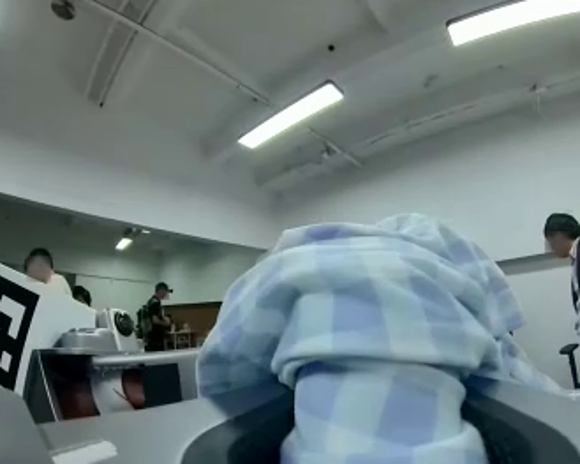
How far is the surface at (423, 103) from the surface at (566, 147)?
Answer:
5.1 feet
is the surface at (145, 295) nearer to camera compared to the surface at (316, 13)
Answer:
no
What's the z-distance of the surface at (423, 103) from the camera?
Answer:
7.9 feet
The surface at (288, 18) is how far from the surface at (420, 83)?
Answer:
4.6 feet
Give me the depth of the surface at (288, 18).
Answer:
6.5 feet
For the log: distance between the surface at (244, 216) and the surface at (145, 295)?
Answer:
13.3 feet
